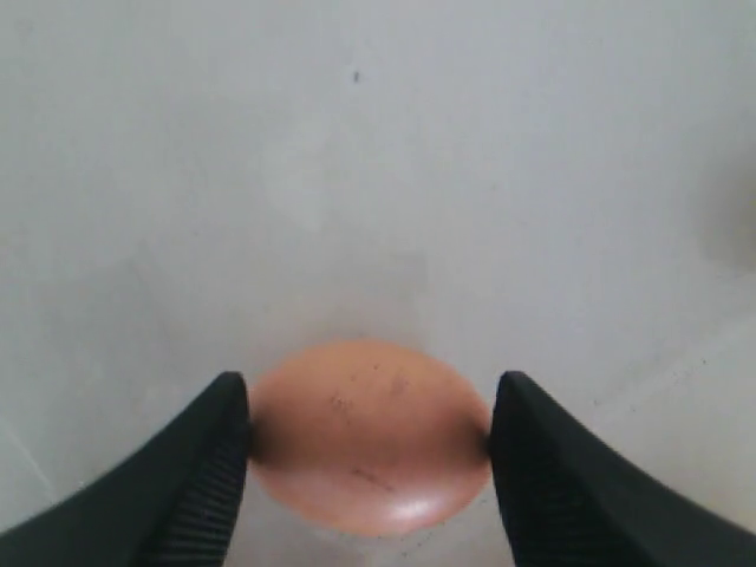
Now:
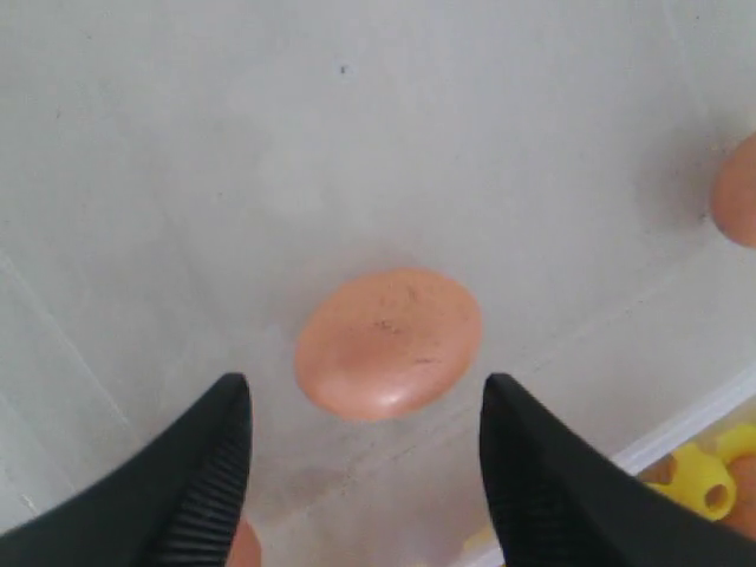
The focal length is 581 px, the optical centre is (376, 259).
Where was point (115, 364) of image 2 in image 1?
[59, 439]
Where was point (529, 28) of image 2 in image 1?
[584, 32]
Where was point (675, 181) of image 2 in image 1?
[745, 220]
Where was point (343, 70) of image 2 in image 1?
[356, 76]
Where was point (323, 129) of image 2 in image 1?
[327, 151]
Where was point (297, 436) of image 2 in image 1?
[284, 523]
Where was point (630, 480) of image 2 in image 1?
on the gripper
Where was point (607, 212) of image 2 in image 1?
[666, 255]
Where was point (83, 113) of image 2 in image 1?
[21, 127]
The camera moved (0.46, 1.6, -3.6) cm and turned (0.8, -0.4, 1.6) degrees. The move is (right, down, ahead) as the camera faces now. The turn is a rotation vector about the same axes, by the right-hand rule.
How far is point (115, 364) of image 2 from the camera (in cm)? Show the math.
Same point in image 1: (59, 439)
Lens distortion: small
Corrected for the turn = (59, 439) rotated by (-0.8, 0.4, -1.6) degrees = (68, 456)
Disparity in y = 456 − 364 = 92 px
Pixels from centre = 456 − 259 = 197 px
Depth = (focal length × move down − pixels from centre × move ahead) ÷ disparity = (581 × 1.6 − 197 × (-3.6)) ÷ 92 = (929.6 − (-709.2)) ÷ 92 = 1638.8 ÷ 92 = 17.8 cm
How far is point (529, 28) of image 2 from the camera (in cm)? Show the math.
Same point in image 1: (584, 32)
Lens distortion: small
Corrected for the turn = (584, 32) rotated by (-0.8, 0.4, -1.6) degrees = (581, 35)
Disparity in x = 581 − 529 = 52 px
Pixels from centre = 581 − 376 = 205 px
Depth = (focal length × move right − pixels from centre × move ahead) ÷ disparity = (581 × 0.46 − 205 × (-3.6)) ÷ 52 = (267.26 − (-738)) ÷ 52 = 1005.26 ÷ 52 = 19.3 cm
